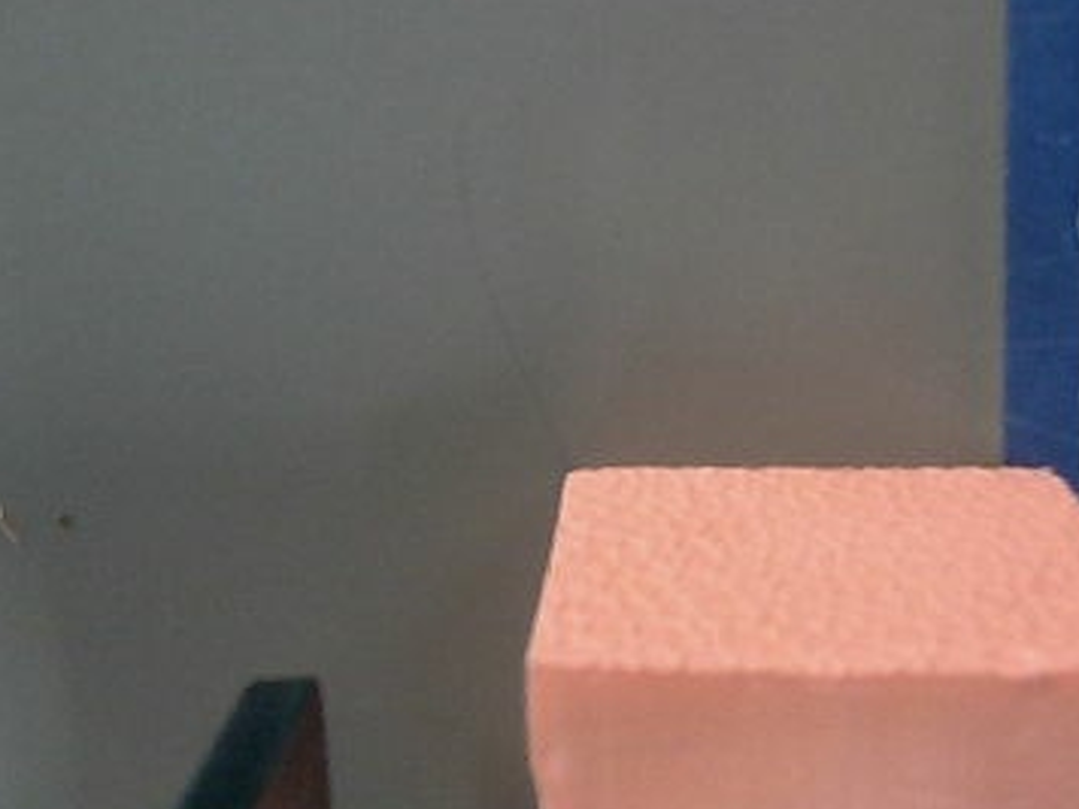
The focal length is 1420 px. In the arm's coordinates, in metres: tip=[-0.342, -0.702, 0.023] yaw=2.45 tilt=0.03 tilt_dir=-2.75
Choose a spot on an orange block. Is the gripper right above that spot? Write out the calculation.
Orange block: at (880, 737)
Spot straight below the gripper: (748, 711)
Error right in the image ≈ 0.008 m
Error up in the image ≈ 0.016 m
Image right, in the arm's axes = (cos(yaw), sin(yaw)) = (cos(2.45), sin(2.45)) = (-0.770, 0.638)
Image up, in the arm's axes = (-sin(yaw), cos(yaw)) = (-0.638, -0.770)
Move = error right × image right + error up × image up = 0.008 × (-0.770, 0.638) + 0.016 × (-0.638, -0.770) = (-0.016, -0.007) m
New position = tip + move = (-0.342, -0.702) + (-0.016, -0.007) = (-0.358, -0.709) m
Distance to move = √((-0.016)² + (-0.007)²) = 0.017 m
Lined up (within 0.02 m)? 0.017 < 0.02, so yes
